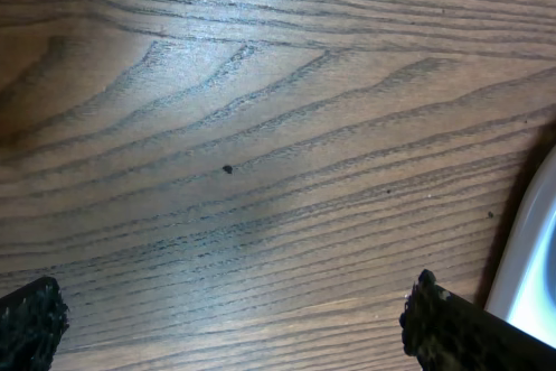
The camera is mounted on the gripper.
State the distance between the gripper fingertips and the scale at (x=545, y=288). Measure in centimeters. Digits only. 19.5
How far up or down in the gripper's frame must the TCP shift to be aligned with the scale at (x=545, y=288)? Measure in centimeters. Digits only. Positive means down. 7.1
